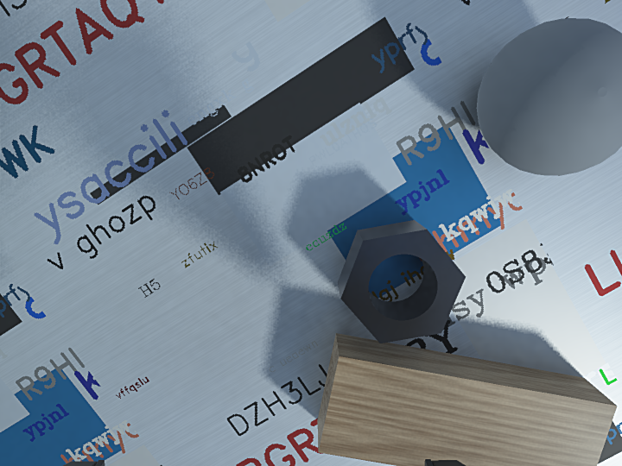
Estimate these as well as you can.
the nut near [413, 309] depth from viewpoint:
5.7 inches.
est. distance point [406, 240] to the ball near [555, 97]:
2.0 inches.
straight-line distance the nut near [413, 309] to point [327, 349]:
1.3 inches.
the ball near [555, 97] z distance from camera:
4.2 inches.
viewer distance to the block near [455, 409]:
5.7 inches.
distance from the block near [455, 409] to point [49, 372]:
5.3 inches.
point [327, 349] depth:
6.3 inches.
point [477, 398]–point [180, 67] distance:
5.3 inches.
